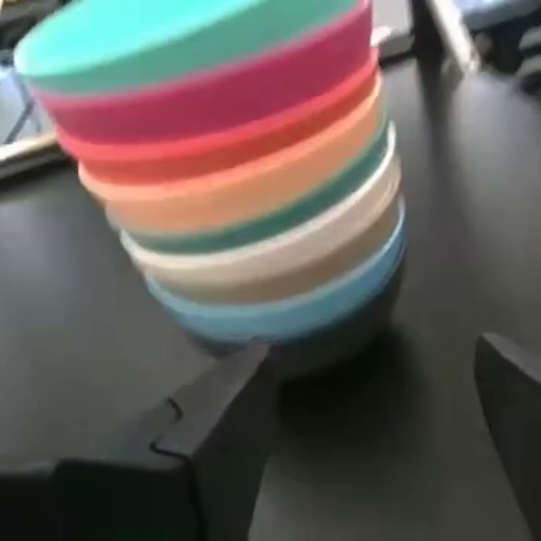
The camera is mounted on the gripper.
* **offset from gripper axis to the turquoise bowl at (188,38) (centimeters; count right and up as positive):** [-6, 7]
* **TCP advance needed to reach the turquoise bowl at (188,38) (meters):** 0.07
